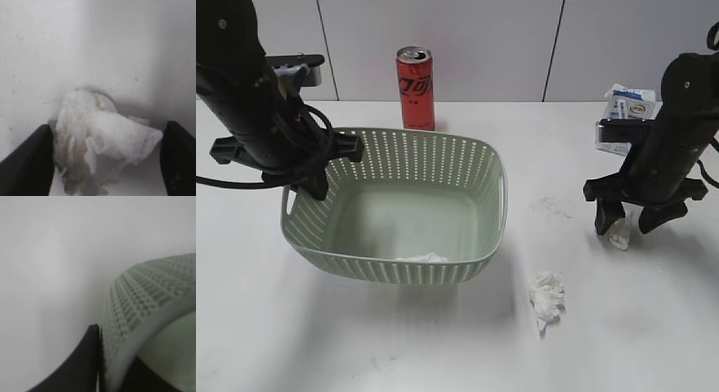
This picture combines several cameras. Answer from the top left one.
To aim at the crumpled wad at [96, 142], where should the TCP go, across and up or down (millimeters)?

left: 5; up: 9

